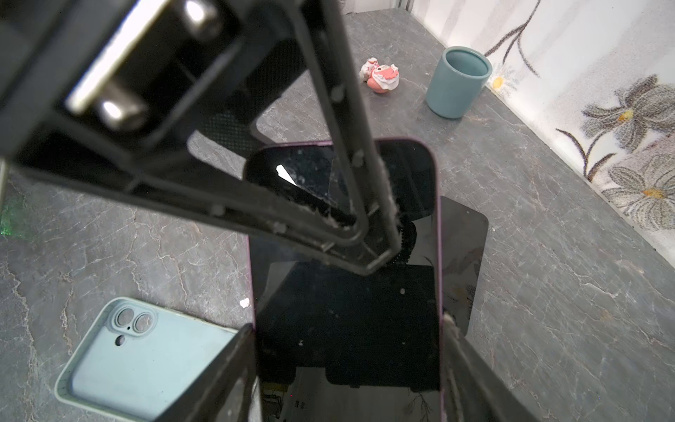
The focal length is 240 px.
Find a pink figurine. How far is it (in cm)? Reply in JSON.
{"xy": [383, 81], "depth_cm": 37.9}
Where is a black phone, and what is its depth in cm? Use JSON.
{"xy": [348, 346], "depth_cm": 9.1}
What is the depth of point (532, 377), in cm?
23.2
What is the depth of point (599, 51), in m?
0.346
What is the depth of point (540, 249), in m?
0.302
